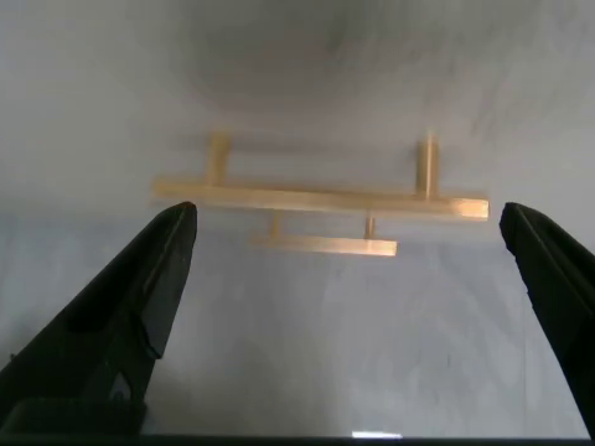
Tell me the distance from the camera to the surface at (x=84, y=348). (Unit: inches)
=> About 3.2 inches.
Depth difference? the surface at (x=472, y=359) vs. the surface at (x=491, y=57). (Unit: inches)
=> About 17.5 inches.
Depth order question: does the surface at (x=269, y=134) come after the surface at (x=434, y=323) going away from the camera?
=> Nope.
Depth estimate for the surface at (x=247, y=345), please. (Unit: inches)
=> About 24.0 inches.
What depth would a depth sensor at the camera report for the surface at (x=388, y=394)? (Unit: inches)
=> About 23.1 inches.
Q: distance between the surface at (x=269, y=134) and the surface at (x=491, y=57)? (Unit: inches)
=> About 4.3 inches.
